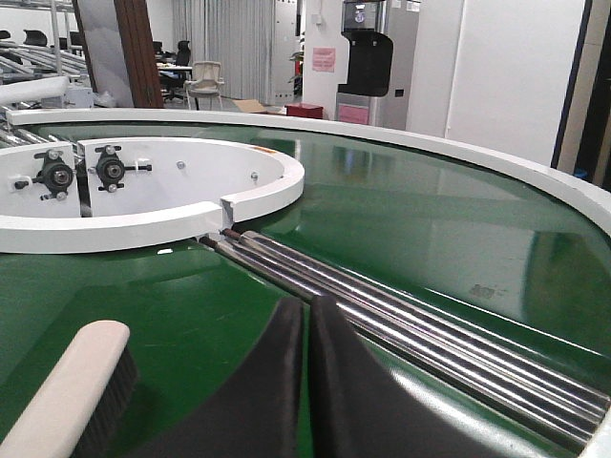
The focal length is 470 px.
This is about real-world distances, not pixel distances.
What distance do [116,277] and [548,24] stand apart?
3.318m

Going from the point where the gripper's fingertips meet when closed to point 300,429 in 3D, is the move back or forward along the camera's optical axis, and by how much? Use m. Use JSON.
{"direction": "forward", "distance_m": 0.214}

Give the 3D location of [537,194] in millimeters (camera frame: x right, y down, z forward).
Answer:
(459, -39, 948)

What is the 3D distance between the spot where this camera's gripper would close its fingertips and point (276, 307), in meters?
0.021

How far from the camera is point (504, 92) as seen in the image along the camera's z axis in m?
3.311

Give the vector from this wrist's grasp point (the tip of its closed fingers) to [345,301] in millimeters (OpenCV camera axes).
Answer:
(41, 65, 392)

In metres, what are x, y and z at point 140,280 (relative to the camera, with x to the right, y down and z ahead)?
(-0.185, 0.074, 0.530)

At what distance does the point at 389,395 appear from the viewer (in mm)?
76

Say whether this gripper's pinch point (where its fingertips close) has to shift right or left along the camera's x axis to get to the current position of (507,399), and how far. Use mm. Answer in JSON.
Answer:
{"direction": "right", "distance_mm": 158}

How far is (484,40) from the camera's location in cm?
331.8

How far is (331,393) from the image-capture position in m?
0.080

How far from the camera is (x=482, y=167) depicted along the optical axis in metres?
1.189

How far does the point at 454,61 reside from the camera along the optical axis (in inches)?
136.81

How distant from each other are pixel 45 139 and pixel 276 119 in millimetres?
712

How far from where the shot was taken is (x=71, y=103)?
1891mm

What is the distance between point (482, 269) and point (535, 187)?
0.497 meters

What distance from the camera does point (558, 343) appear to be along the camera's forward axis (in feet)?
1.484

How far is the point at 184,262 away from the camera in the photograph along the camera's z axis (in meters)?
0.576

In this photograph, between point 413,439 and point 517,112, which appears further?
point 517,112

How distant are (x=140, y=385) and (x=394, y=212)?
1.768ft

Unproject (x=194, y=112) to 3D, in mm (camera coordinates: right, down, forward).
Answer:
(-397, -359, 1674)

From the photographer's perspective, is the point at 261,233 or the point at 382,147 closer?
the point at 261,233

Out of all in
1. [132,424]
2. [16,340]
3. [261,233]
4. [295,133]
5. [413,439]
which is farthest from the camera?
[295,133]

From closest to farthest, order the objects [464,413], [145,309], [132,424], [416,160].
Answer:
[132,424]
[464,413]
[145,309]
[416,160]

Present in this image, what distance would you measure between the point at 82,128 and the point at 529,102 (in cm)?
285.6

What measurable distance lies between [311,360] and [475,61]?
12.004 feet

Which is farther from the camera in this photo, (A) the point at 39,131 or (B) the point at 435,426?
(A) the point at 39,131
